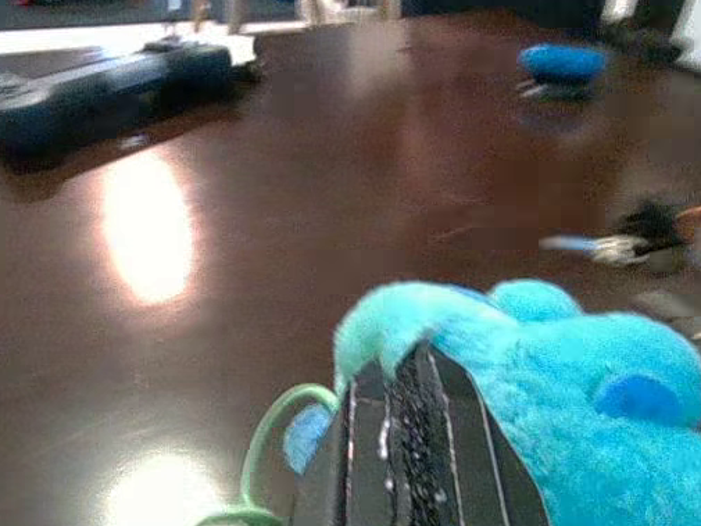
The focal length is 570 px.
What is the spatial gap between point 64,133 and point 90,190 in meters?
0.093

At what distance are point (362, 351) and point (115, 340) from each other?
0.137m

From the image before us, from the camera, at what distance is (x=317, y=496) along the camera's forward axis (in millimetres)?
75

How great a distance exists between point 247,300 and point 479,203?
15.2 centimetres

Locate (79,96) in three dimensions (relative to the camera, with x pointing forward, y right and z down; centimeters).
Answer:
(39.5, -19.3, -11.9)

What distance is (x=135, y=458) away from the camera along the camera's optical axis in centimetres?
17.7

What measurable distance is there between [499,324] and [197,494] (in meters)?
0.106

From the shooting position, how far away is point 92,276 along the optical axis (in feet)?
0.843

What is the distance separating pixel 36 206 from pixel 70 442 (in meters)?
0.177

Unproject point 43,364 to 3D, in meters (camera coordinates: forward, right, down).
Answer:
(0.209, -0.117, 0.039)

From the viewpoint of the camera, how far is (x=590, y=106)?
0.475 metres

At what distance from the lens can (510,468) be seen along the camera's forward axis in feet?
0.263

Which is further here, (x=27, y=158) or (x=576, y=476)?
(x=27, y=158)

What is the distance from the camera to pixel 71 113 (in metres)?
0.390

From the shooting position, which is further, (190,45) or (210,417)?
(190,45)

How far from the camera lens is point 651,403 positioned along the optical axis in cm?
11.2

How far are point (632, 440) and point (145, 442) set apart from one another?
144mm

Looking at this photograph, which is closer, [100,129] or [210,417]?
[210,417]

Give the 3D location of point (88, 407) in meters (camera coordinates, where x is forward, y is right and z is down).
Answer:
(0.194, -0.092, 0.051)

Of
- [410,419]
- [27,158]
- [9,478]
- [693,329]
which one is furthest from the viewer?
[27,158]

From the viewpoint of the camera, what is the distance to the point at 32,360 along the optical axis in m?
0.210

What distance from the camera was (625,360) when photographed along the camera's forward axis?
0.377 feet

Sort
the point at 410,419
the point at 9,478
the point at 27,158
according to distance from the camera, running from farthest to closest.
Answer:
the point at 27,158 > the point at 9,478 > the point at 410,419
